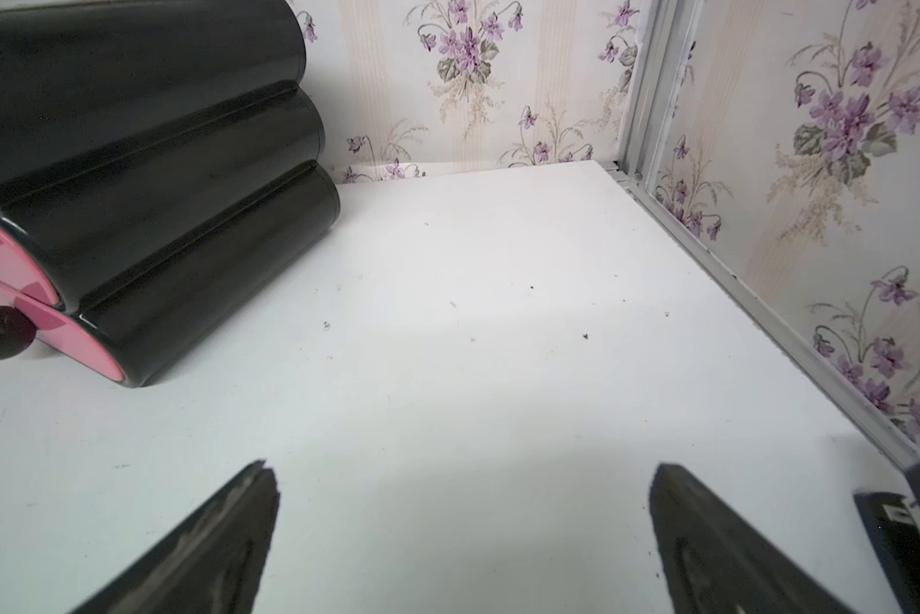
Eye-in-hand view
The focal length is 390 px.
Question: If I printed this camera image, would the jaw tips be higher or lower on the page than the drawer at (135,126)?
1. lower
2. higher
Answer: 1

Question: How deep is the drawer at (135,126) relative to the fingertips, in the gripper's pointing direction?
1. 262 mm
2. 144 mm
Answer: 2

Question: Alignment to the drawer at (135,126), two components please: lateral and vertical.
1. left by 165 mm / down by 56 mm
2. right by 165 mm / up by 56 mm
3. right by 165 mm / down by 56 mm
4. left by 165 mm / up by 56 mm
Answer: 4

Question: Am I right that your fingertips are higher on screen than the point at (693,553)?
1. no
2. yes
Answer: 2

